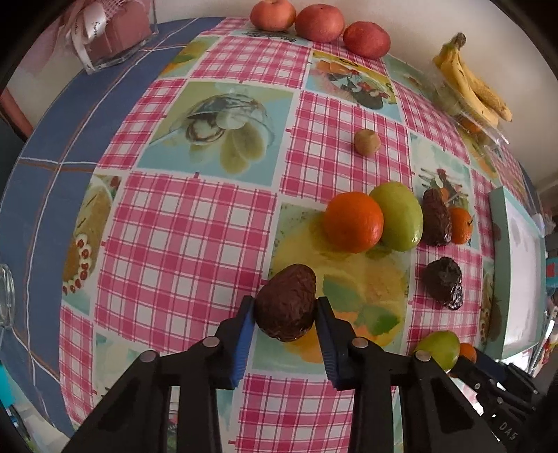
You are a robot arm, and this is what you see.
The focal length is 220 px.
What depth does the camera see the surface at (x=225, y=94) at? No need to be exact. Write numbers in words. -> Sixteen centimetres
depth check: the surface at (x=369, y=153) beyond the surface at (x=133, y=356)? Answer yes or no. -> Yes
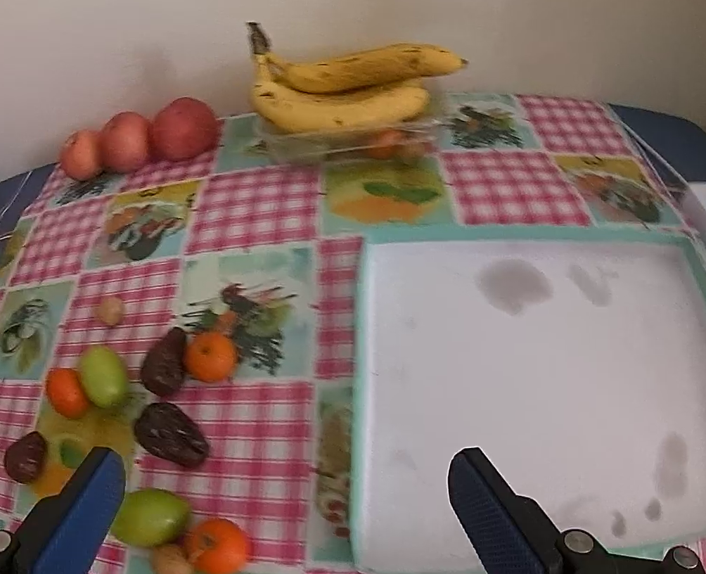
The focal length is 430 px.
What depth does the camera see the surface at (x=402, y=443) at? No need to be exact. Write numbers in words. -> Twenty-five centimetres
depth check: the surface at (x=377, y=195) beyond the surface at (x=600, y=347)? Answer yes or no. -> Yes
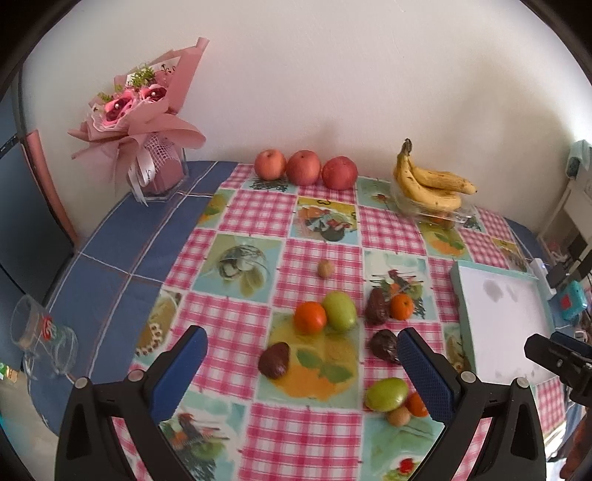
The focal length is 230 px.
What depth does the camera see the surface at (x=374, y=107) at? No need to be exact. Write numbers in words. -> Forty centimetres
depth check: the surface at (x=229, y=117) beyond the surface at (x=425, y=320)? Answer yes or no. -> Yes
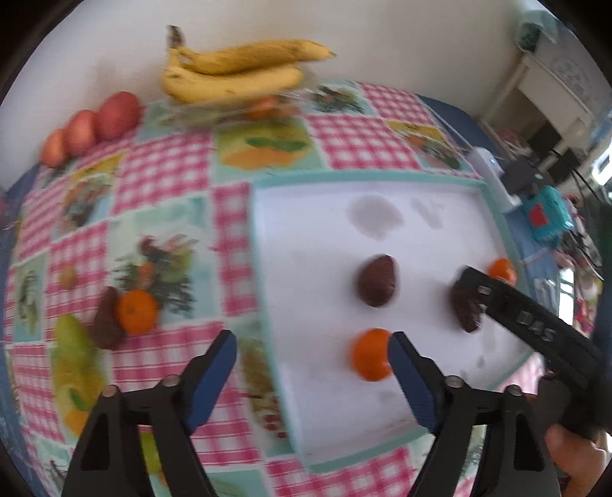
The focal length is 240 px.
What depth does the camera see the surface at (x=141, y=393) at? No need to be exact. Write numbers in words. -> Six centimetres
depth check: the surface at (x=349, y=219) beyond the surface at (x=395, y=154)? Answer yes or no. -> No
